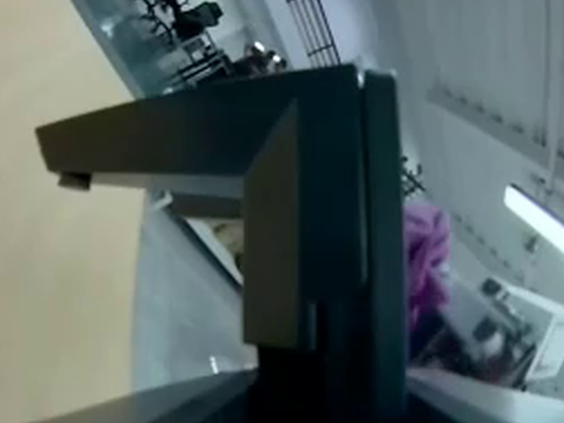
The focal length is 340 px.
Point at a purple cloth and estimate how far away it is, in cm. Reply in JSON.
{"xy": [428, 224], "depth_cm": 21.6}
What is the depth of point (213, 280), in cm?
306.8
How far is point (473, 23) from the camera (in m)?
2.233
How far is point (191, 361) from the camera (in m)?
1.922
